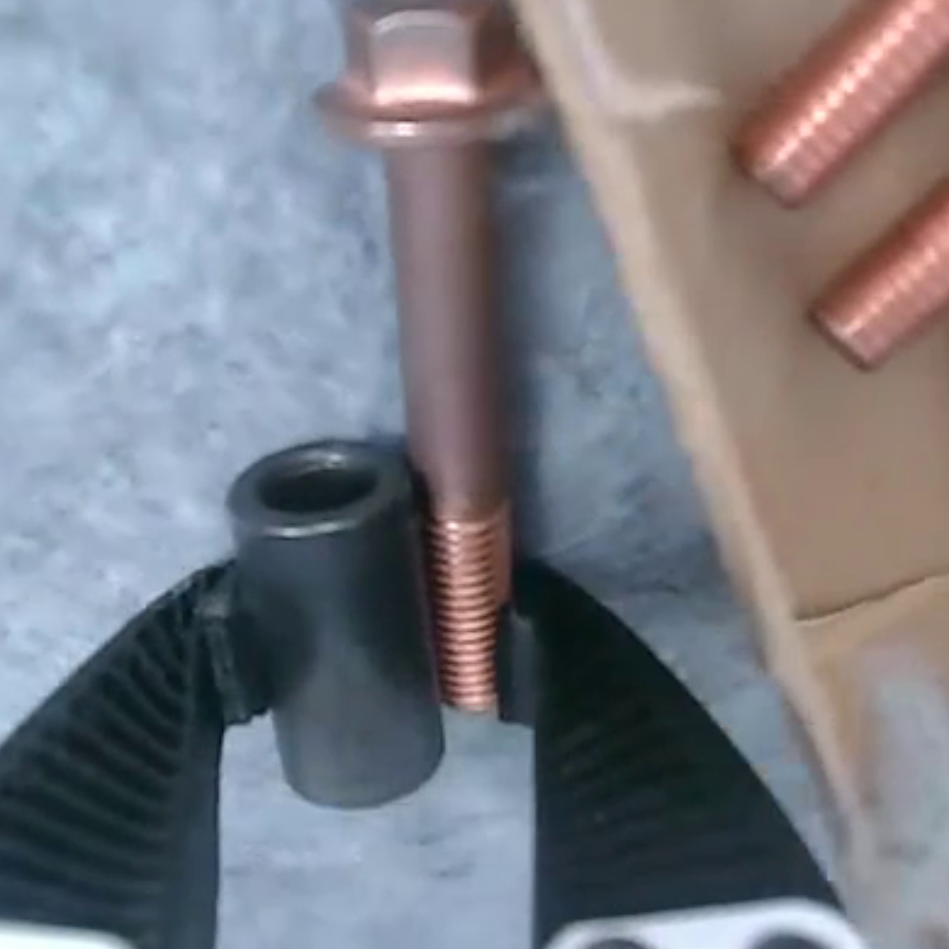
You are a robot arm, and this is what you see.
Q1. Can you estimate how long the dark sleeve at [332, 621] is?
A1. 0.037 meters

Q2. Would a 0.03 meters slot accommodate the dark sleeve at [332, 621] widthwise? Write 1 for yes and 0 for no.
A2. 1

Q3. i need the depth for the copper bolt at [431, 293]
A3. 0.100 meters

